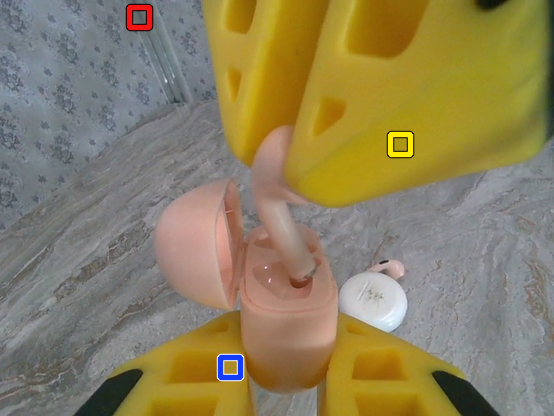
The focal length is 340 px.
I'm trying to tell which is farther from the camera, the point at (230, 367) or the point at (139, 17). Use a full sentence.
Comparing how far the point at (230, 367) and the point at (139, 17) are from the camera, the farther is the point at (139, 17).
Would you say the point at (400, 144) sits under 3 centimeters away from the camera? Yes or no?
No.
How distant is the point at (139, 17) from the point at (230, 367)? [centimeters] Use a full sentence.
A straight line from the point at (230, 367) to the point at (139, 17) would be 81.6 centimeters long.
